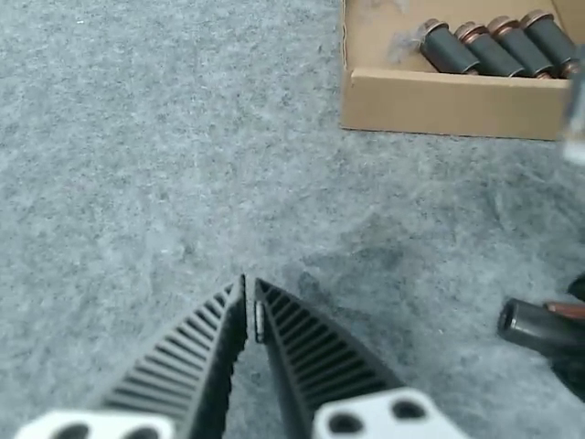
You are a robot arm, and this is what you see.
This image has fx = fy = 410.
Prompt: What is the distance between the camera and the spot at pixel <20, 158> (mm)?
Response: About 220mm

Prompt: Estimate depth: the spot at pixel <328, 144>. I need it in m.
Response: About 0.216m

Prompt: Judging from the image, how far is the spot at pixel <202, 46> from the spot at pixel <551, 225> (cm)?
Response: About 21.7cm

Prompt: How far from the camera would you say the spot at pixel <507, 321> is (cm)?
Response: About 17.0cm

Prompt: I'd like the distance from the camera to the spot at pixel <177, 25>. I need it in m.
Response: About 0.264m

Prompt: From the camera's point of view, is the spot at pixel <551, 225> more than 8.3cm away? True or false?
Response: True

